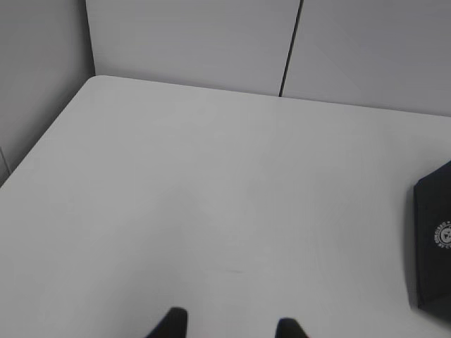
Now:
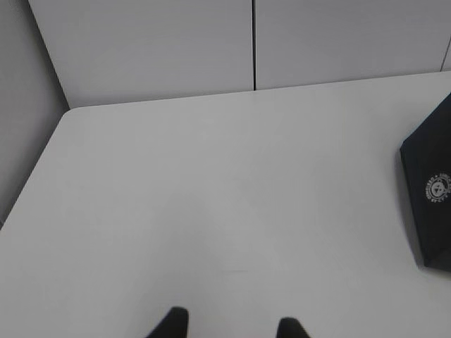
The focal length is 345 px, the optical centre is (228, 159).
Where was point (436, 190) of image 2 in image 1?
[445, 236]
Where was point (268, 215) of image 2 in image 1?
[272, 223]
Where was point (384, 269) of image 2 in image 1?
[377, 302]
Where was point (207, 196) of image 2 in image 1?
[215, 191]
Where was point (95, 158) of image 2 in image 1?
[111, 129]
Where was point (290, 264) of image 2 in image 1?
[285, 277]
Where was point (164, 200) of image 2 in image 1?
[172, 185]
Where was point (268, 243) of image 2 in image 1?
[267, 251]
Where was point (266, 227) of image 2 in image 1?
[267, 235]
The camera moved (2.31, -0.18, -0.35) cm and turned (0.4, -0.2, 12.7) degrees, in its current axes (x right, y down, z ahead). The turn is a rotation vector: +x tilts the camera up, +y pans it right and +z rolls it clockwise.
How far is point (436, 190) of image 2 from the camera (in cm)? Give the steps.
In image 1: (445, 236)
Lens distortion: small
With the camera's turn undone = (445, 236) rotated by (-0.4, 0.2, -12.7) degrees = (459, 189)
Parallax in x = 459 - 436 = 23 px
Pixels from centre = 459 - 228 = 231 px
Depth = (focal length * move right - pixels from centre * move ahead) / parallax = (345 * 2.31 - 231 * (-0.35)) / 23 = (796.95 - (-80.85)) / 23 = 877.8 / 23 = 38.2 cm
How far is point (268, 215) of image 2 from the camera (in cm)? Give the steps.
In image 1: (272, 223)
Lens distortion: small
With the camera's turn undone = (272, 223) rotated by (-0.4, 0.2, -12.7) degrees = (287, 214)
Parallax in x = 287 - 268 = 19 px
Pixels from centre = 287 - 228 = 59 px
Depth = (focal length * move right - pixels from centre * move ahead) / parallax = (345 * 2.31 - 59 * (-0.35)) / 19 = (796.95 - (-20.65)) / 19 = 817.6 / 19 = 43.0 cm
